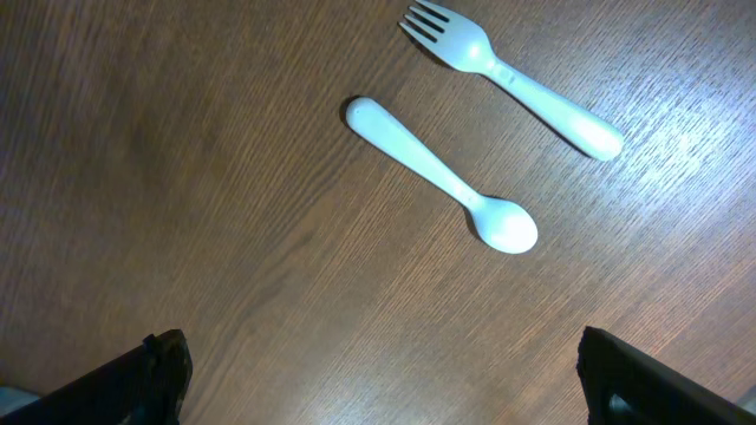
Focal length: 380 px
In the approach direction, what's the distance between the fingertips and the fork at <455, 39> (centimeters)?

17.0 cm

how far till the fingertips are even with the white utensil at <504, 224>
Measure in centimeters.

16.1 cm

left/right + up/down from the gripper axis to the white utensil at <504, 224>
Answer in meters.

Right: 0.087 m / down: 0.045 m

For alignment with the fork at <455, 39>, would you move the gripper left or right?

Right

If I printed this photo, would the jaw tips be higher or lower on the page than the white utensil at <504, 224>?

Lower

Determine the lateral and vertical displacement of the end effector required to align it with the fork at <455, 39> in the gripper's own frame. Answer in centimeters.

Right: 4.5 cm / up: 7.0 cm

